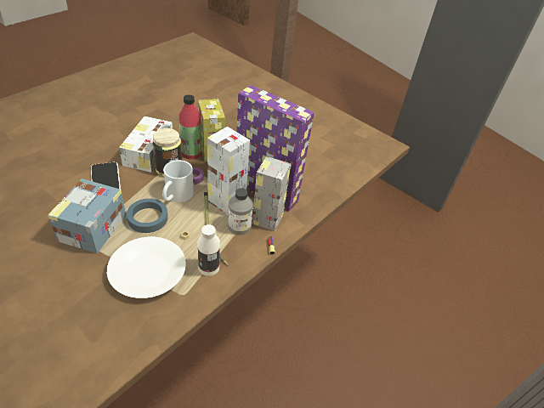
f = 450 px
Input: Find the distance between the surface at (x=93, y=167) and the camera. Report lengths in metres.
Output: 1.30 meters
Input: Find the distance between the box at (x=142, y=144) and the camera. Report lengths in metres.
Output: 1.30 meters
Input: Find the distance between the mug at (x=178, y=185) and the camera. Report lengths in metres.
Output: 1.20 meters
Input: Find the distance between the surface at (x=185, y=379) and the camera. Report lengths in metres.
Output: 1.75 meters
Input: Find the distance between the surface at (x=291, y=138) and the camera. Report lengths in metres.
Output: 1.09 meters
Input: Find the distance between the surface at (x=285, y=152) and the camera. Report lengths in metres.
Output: 1.13 meters
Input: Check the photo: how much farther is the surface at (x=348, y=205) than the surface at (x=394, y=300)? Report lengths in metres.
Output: 0.43 meters
